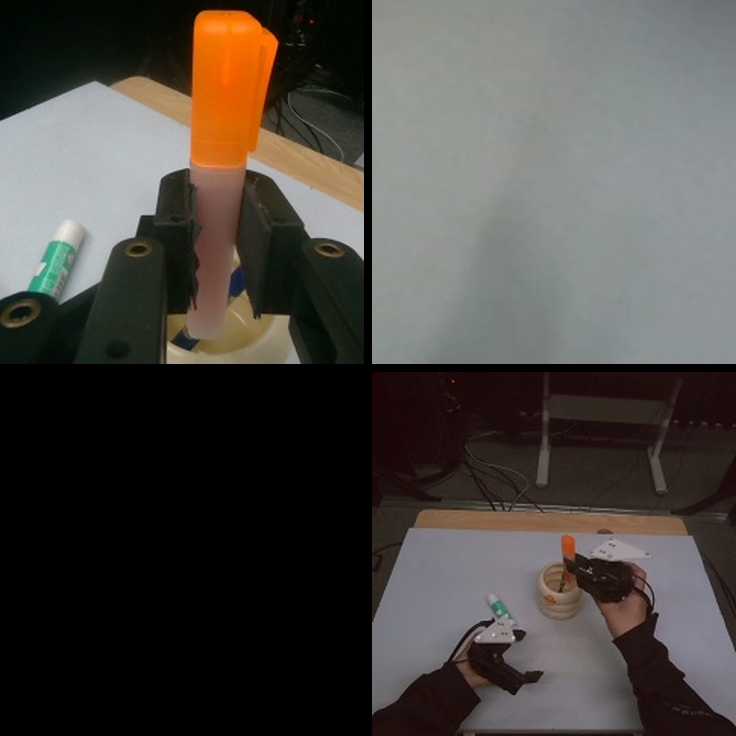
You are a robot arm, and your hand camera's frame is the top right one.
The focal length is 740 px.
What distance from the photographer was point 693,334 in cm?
17.6

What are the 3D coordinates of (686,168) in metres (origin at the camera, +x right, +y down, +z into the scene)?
(0.032, -0.004, 0.203)

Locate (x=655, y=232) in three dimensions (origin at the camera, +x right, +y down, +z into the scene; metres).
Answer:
(0.023, 0.012, 0.187)

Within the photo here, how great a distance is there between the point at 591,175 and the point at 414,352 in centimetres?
6.5

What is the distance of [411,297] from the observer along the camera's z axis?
15.4cm

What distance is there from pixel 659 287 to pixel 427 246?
0.053 metres

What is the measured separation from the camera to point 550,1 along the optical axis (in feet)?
0.720

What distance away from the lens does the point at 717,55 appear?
23.2 centimetres

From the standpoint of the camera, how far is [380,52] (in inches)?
7.28

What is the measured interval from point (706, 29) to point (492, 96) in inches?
3.18

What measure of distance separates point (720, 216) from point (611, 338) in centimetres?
4.8

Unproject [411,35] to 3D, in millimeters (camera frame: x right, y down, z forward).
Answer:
(-38, -39, 192)

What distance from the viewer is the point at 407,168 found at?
170 millimetres

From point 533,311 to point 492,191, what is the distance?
0.029 metres

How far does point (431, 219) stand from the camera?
16.5 centimetres

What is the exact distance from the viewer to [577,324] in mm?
166

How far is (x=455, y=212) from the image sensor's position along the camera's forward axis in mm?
169
